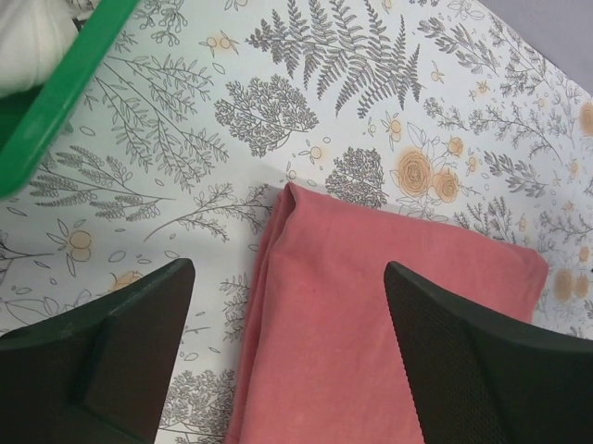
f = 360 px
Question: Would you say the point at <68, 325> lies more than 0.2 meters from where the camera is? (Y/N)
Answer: N

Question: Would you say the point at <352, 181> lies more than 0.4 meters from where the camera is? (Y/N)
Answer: N

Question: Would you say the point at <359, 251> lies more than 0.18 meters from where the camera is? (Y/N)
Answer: Y

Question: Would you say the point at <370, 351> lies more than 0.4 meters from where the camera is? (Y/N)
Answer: N

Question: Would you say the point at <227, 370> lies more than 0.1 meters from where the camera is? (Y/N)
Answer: Y

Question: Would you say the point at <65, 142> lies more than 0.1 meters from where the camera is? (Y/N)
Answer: Y

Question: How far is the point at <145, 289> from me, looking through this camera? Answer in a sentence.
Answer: The distance from the camera to the point at <145, 289> is 0.108 meters.

